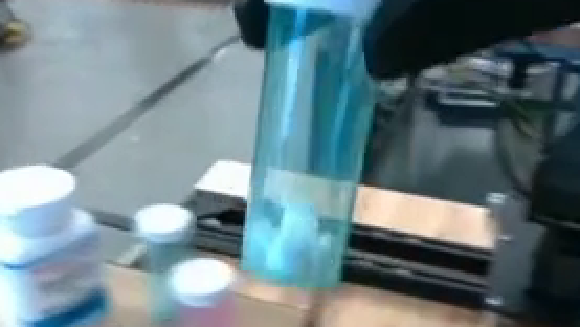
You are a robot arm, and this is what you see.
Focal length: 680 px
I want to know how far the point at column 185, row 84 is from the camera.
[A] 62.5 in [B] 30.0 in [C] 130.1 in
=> C
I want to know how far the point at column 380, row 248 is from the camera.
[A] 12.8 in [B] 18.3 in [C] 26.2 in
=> C
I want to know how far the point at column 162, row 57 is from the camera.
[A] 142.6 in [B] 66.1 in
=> A
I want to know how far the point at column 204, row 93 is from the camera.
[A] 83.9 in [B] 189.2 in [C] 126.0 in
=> C
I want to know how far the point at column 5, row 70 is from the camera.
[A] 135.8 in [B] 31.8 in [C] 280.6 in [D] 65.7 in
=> A
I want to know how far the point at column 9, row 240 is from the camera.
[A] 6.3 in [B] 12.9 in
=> B
